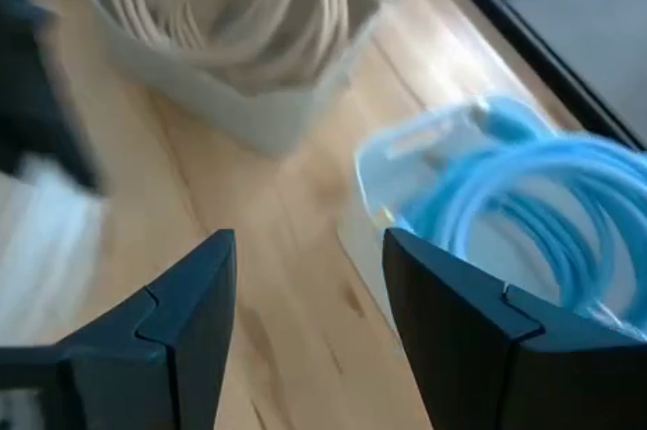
From the camera's view, is my hand to the left of the light blue coil? (yes/no) -> Yes.
Where the light blue coil is the reference, is the white bin at (266, 117) right or left of it in the photo? -> Left.
When the light blue coil is moved to the white bin at (266, 117), is the motion up or down in the image? -> Up.
Would advancing the gripper 20 centimeters along its pointing direction leave the fingertips short of the point level with the light blue coil? (yes/no) -> No.
